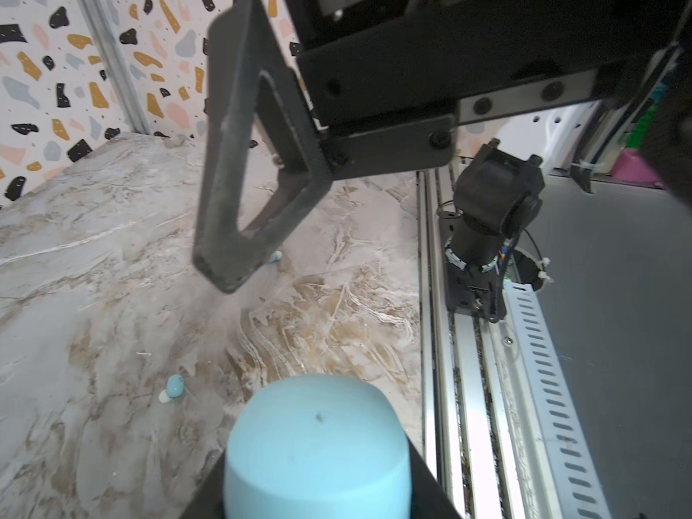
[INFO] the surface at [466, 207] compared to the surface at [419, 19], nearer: The surface at [419, 19]
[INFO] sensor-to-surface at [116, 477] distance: 9 inches
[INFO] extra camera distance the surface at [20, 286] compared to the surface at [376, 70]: 9 inches
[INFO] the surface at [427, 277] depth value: 17 inches
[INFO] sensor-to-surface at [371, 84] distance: 4 inches
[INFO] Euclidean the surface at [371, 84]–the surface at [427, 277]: 14 inches
